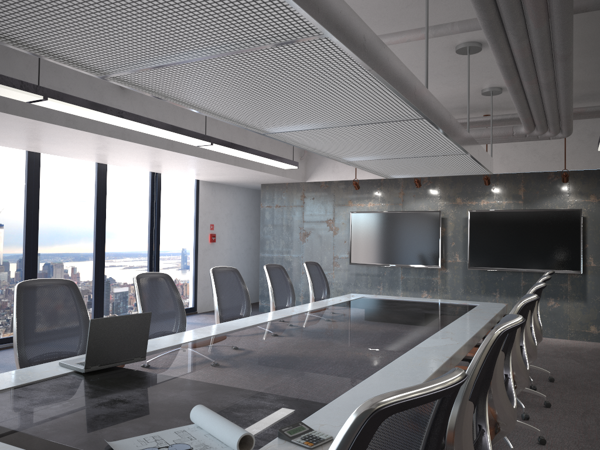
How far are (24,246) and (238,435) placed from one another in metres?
6.29

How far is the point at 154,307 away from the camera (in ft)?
13.1

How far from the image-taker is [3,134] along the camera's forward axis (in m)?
5.65

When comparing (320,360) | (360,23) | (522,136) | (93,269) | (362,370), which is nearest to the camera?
(360,23)

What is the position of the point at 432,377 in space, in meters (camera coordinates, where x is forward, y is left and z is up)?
(2.71, -0.69, -0.79)

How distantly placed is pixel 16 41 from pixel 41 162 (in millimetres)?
5320

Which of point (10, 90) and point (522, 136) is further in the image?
point (522, 136)

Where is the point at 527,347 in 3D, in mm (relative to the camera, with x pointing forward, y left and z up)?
(4383, -1920, -1031)

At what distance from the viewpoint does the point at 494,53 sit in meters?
3.76

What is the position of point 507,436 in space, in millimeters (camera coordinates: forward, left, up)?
(3875, -1549, -1575)

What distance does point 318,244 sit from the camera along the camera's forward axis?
9745 mm

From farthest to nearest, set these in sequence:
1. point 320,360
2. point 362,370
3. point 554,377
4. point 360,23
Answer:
point 554,377
point 320,360
point 362,370
point 360,23

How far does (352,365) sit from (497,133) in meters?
4.77

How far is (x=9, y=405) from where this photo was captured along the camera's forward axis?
7.02 ft

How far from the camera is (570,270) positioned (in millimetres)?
7666

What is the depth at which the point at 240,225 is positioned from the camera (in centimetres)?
1125

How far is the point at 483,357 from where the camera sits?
5.98ft

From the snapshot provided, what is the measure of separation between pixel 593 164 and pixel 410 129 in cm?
503

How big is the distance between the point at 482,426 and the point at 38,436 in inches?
66.2

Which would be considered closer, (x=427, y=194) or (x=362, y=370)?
(x=362, y=370)

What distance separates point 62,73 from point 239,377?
401 centimetres

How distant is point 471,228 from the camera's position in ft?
27.4

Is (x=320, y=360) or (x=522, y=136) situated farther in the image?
(x=522, y=136)
